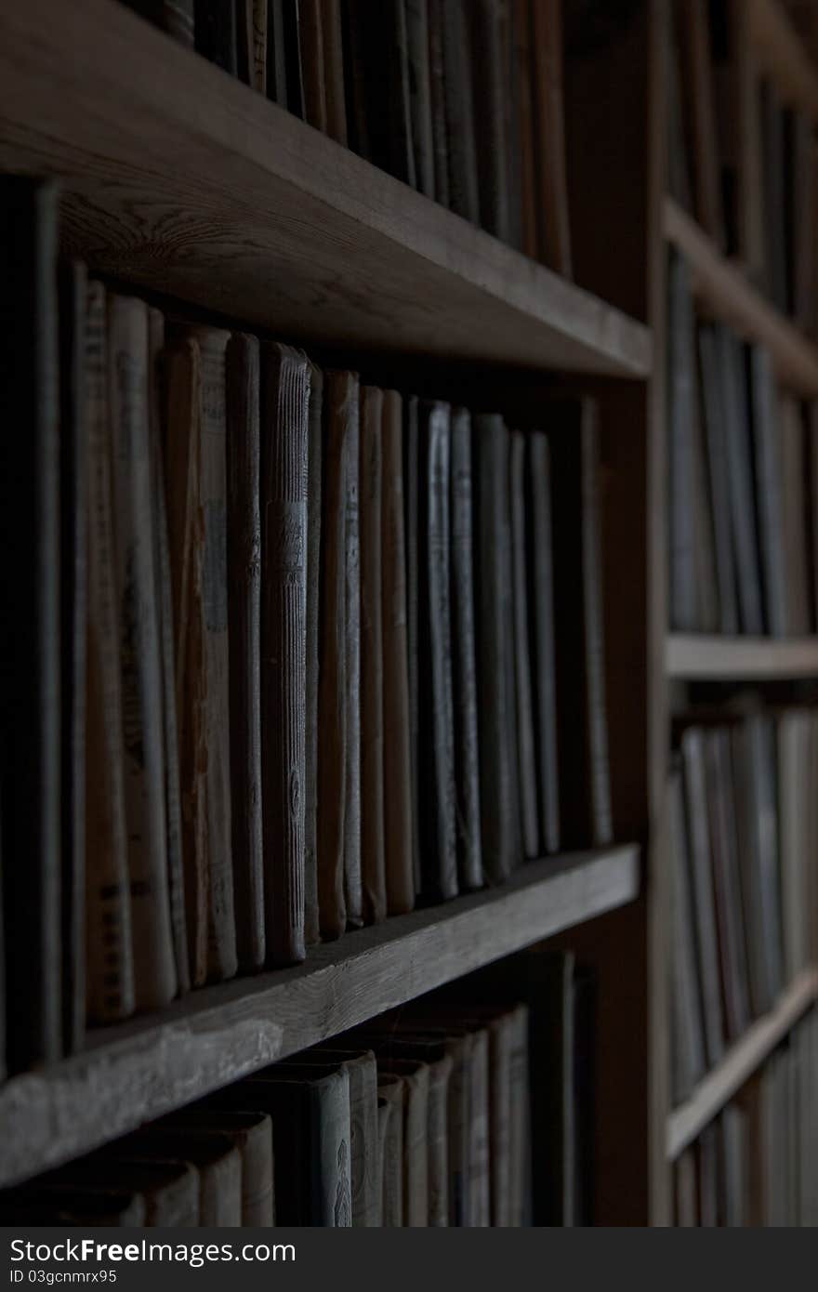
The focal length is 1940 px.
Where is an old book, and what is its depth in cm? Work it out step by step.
Pixel: (72, 663)
Opposite edges: (72, 1050), (78, 269)
Apparent span = √((78 − 72)² + (1050 − 269)²) = 781 px
True span ≈ 23.4 cm
Depth = focal length × true span ÷ apparent span = 1940 × 23.4 ÷ 781 = 58.1 cm
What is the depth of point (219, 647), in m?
0.67
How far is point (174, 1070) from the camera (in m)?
0.61
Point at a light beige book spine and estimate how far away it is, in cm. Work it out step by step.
Pixel: (106, 716)
Opposite edges: (96, 287), (112, 1021)
Apparent span = √((112 − 96)² + (1021 − 287)²) = 734 px
True span ≈ 23.0 cm
Depth = focal length × true span ÷ apparent span = 1940 × 23.0 ÷ 734 = 60.8 cm
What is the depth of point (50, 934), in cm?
56.4
